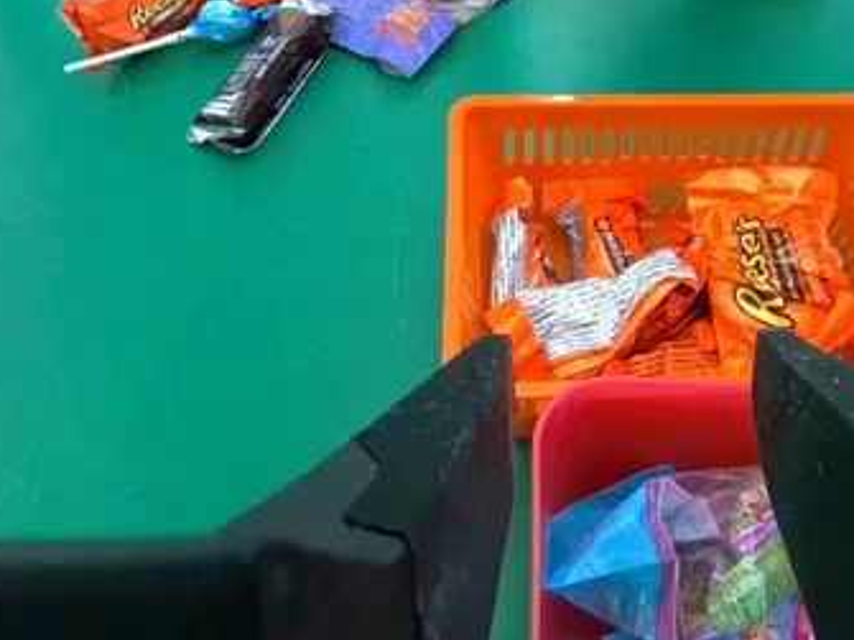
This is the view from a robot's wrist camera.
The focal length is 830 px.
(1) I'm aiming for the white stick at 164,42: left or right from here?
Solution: left
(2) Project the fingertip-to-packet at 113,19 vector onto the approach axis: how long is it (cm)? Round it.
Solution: 27
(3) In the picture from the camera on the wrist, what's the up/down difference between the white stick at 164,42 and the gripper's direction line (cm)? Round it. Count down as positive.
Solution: -1
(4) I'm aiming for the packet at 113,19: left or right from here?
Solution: left
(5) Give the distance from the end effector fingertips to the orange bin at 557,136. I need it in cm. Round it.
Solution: 19
